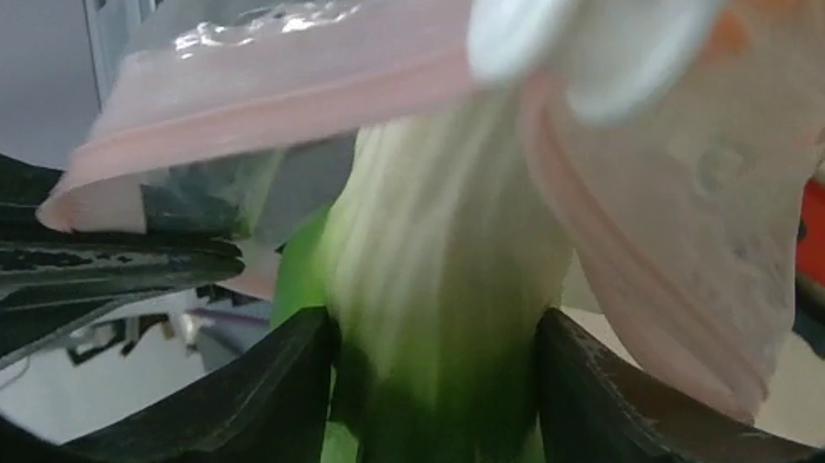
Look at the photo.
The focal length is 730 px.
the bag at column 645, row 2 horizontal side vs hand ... right
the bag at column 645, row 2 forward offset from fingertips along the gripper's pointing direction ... 0.7 centimeters
